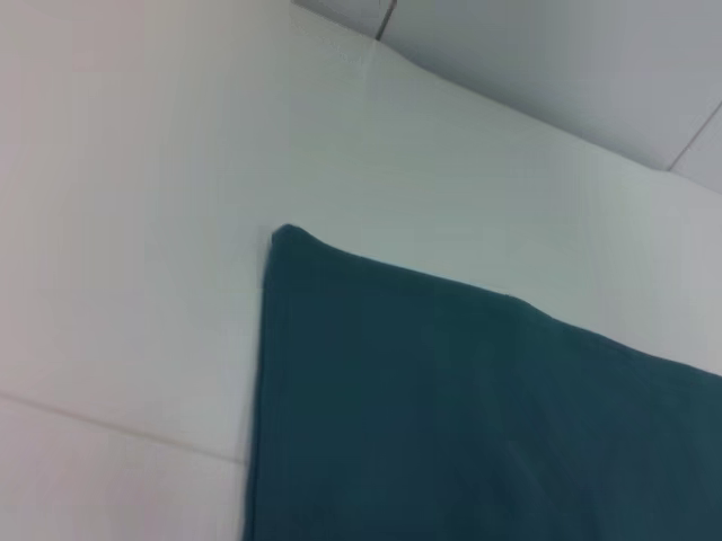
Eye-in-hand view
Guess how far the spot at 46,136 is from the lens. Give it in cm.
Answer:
It's 39.7 cm away.
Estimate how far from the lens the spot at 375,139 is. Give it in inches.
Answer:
Depth: 22.5 in.
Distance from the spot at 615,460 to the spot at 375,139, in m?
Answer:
Close to 0.311 m.
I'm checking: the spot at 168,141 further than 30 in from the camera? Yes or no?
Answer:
no
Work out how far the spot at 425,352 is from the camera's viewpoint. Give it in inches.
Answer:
I'd estimate 15.4 in.
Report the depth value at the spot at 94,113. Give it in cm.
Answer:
The depth is 43.4 cm.
